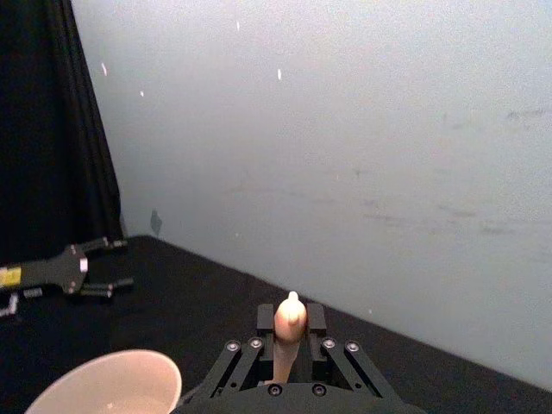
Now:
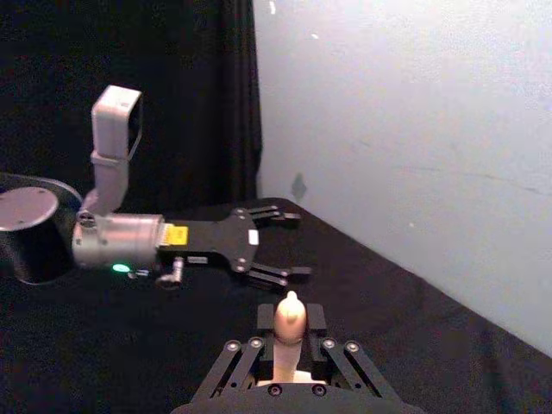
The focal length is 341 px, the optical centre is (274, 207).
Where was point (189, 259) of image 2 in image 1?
[25, 293]
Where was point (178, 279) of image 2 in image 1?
[13, 311]
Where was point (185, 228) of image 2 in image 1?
[19, 269]
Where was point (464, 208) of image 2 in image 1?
[263, 215]
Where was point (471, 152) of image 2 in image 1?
[257, 174]
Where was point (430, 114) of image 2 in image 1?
[230, 149]
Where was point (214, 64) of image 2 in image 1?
[56, 119]
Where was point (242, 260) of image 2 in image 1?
[73, 283]
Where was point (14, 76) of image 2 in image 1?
out of view
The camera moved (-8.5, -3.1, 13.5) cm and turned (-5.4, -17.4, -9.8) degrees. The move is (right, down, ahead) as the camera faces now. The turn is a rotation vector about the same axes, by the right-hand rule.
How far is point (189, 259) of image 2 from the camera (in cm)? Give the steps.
Same point in image 1: (25, 293)
Lens distortion: small
With the camera's turn undone = (25, 293) rotated by (5.4, 17.4, 9.8) degrees = (154, 221)
Parallax in y = 221 − 259 = -38 px
Pixels from centre = 221 − 207 = 14 px
Depth = (focal length × move down − pixels from centre × move ahead) ÷ parallax = (341 × (-3.1) − 14 × 13.5) ÷ (-38) = (-1057.1 − 189) ÷ (-38) = -1246.1 ÷ (-38) = 32.8 cm
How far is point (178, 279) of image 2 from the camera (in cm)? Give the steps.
Same point in image 1: (13, 311)
Lens distortion: small
With the camera's turn undone = (13, 311) rotated by (5.4, 17.4, 9.8) degrees = (144, 233)
Parallax in y = 233 − 279 = -46 px
Pixels from centre = 233 − 207 = 26 px
Depth = (focal length × move down − pixels from centre × move ahead) ÷ parallax = (341 × (-3.1) − 26 × 13.5) ÷ (-46) = (-1057.1 − 351) ÷ (-46) = -1408.1 ÷ (-46) = 30.6 cm
